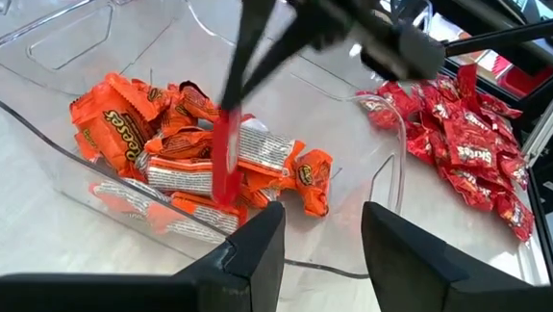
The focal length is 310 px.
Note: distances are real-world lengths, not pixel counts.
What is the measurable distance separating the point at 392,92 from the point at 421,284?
17.05 inches

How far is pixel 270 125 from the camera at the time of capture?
1.181ft

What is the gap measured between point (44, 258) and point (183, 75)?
0.225m

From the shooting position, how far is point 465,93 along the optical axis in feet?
1.625

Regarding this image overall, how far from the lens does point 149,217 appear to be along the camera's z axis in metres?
0.213

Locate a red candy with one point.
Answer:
[227, 160]

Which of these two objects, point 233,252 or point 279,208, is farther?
point 279,208

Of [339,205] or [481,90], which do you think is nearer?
[339,205]

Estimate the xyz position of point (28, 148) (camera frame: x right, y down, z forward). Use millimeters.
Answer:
(-200, -6, 255)

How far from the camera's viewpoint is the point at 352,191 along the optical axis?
1.119 feet

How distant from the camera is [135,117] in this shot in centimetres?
25.6

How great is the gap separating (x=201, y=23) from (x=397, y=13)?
350 mm

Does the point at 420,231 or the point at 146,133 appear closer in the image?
the point at 420,231

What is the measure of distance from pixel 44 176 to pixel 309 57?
1.175 feet

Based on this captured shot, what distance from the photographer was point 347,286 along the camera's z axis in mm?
273

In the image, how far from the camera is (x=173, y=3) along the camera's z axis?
436 millimetres

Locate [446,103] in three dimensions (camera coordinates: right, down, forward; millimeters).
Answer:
(253, -78, 454)

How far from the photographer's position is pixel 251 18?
16.8 cm
